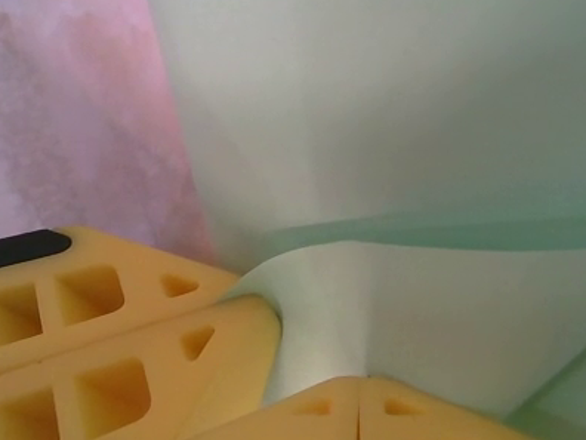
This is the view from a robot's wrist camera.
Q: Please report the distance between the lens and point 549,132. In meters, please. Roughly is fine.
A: Approx. 0.07 m
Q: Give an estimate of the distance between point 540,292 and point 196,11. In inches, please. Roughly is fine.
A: Approx. 3 in
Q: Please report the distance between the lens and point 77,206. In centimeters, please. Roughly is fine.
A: Approx. 16 cm
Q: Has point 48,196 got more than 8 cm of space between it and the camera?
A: Yep
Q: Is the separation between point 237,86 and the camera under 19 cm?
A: Yep
